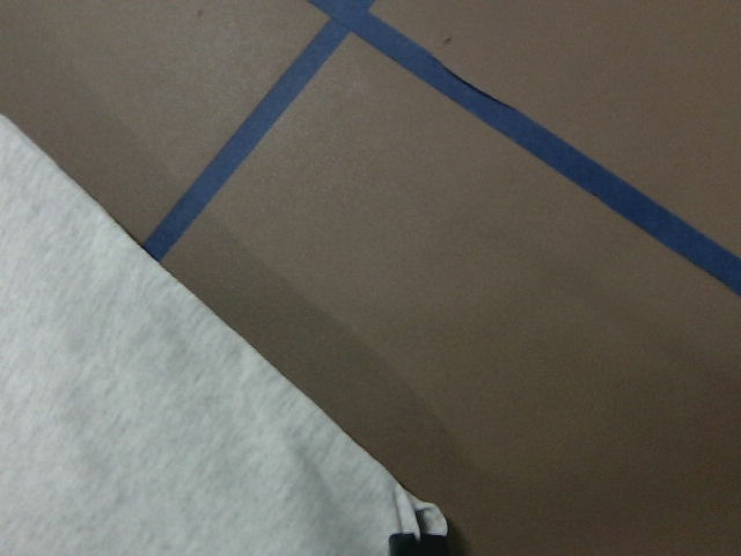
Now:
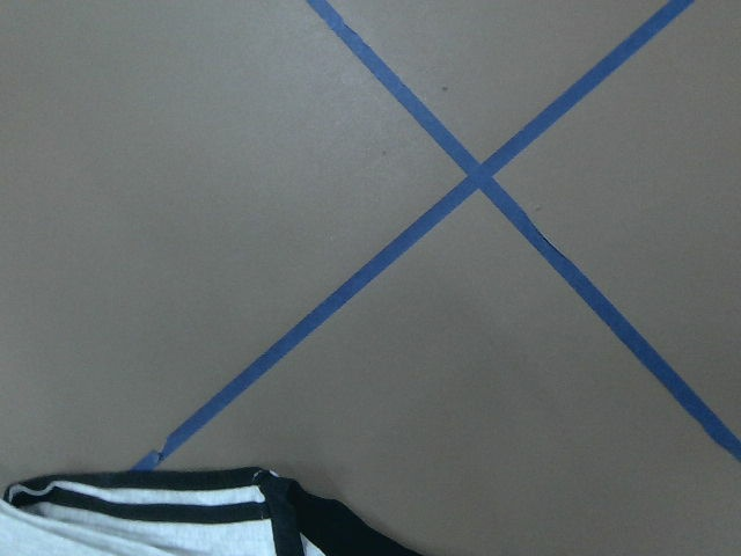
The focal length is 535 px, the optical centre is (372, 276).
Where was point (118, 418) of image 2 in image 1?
out of view
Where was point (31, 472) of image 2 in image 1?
out of view
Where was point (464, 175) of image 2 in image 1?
[326, 17]
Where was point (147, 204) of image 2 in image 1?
out of view
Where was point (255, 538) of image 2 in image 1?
out of view
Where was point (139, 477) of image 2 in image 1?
out of view
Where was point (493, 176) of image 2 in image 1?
[369, 10]
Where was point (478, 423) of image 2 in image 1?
[411, 403]
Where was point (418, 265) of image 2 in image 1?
[275, 166]
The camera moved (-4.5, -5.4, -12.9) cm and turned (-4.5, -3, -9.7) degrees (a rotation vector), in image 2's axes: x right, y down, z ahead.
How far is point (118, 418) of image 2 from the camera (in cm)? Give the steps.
Same point in image 1: out of view, so can't triangulate
Depth by eye: about 34.7 cm
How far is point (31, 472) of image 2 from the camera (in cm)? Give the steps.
Same point in image 1: out of view, so can't triangulate
Depth by eye: about 35.4 cm
